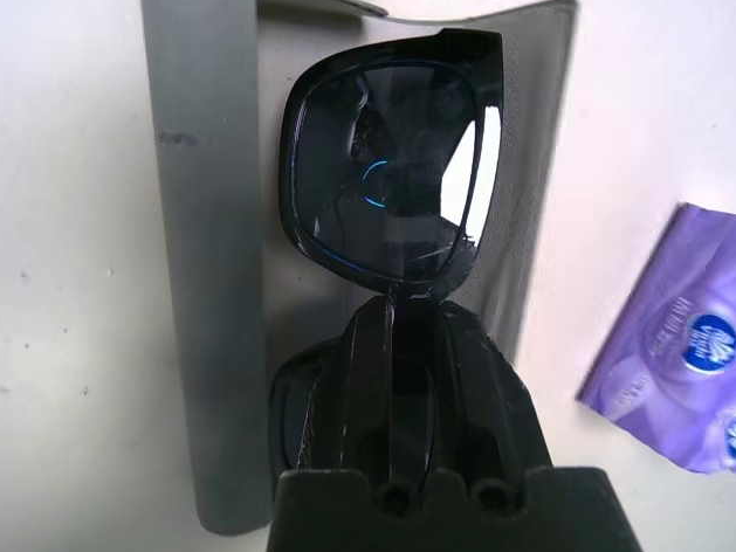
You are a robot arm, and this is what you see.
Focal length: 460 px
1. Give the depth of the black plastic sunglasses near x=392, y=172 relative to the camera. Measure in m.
0.116 meters.
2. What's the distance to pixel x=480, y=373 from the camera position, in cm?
Its depth is about 9.3 centimeters.
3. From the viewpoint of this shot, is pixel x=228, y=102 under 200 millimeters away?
Yes.
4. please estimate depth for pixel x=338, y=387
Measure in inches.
Close to 3.7 inches.
